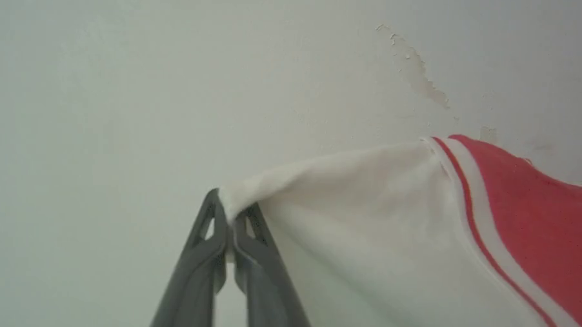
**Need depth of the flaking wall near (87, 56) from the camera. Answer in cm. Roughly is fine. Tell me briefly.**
Looks like 24cm.

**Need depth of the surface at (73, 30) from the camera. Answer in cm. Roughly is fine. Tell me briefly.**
Looks like 24cm.

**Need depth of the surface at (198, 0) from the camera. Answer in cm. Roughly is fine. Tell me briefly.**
Looks like 24cm.

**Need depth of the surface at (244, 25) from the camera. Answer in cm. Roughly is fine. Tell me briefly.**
Looks like 24cm.

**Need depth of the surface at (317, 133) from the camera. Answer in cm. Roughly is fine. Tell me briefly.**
Looks like 24cm.

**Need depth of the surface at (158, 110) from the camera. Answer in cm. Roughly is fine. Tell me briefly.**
Looks like 24cm.

